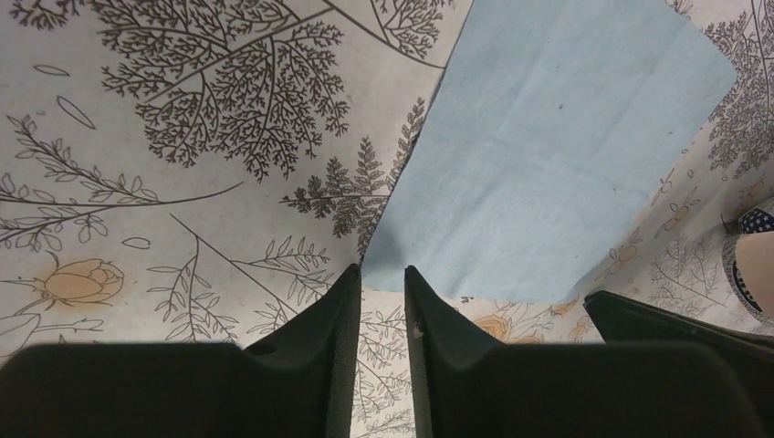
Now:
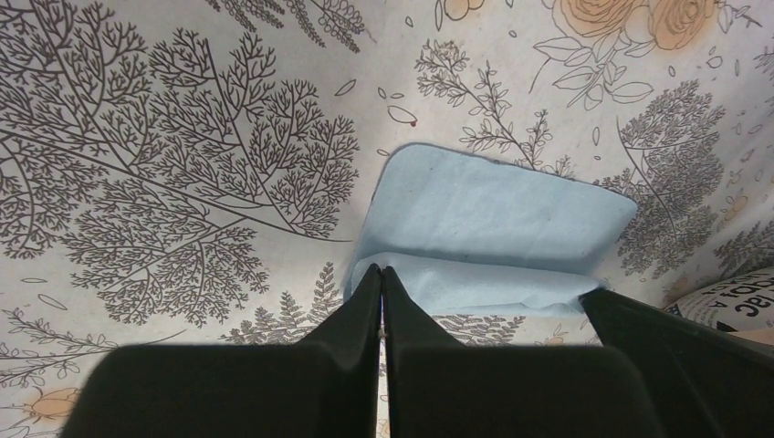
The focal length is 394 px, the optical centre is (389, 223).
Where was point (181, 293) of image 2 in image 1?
[241, 122]
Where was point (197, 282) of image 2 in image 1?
[263, 106]
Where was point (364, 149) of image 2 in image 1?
out of view
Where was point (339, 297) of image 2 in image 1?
[424, 154]
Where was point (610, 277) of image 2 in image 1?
[696, 169]
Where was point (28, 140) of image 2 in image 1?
out of view
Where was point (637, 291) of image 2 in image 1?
[716, 194]
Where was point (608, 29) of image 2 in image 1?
out of view
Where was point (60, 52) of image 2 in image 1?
out of view
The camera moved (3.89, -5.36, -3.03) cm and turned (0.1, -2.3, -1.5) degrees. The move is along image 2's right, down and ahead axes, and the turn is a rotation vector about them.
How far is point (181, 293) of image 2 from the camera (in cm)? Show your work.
Match in image 1: (241, 122)
Lens distortion: small
With the camera's turn undone = (241, 122) rotated by (-0.1, 2.3, 1.5) degrees = (261, 121)
Disparity in y = 121 - 293 = -172 px
Pixels from centre = 121 - 223 = -102 px
Depth = (focal length * move down - pixels from centre * move ahead) / disparity = (394 * (-5.36) - (-102) * (-3.03)) / (-172) = (-2111.84 - 309.06) / (-172) = -2420.9 / (-172) = 14.1 cm
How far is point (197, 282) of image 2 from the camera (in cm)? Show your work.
Match in image 1: (263, 106)
Lens distortion: small
With the camera's turn undone = (263, 106) rotated by (-0.1, 2.3, 1.5) degrees = (283, 105)
Disparity in y = 105 - 282 = -177 px
Pixels from centre = 105 - 223 = -118 px
Depth = (focal length * move down - pixels from centre * move ahead) / disparity = (394 * (-5.36) - (-118) * (-3.03)) / (-177) = (-2111.84 - 357.54) / (-177) = -2469.38 / (-177) = 14.0 cm
